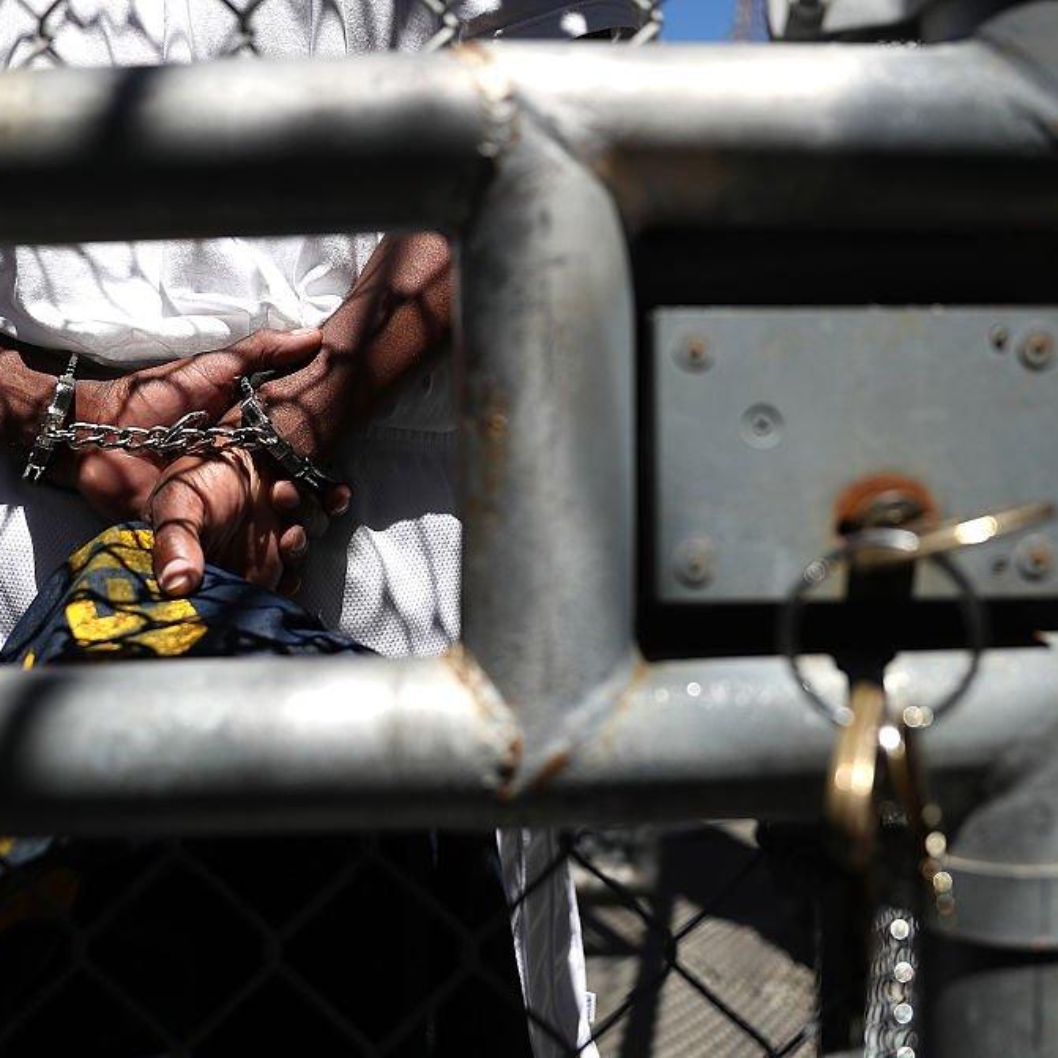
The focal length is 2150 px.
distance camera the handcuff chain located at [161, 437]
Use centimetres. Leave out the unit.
114.9

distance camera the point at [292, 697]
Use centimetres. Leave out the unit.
77.0

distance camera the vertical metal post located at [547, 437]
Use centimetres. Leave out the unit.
76.9

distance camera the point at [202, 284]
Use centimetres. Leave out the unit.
123.6

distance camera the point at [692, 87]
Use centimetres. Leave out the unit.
76.5

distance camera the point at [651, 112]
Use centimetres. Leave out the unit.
76.4

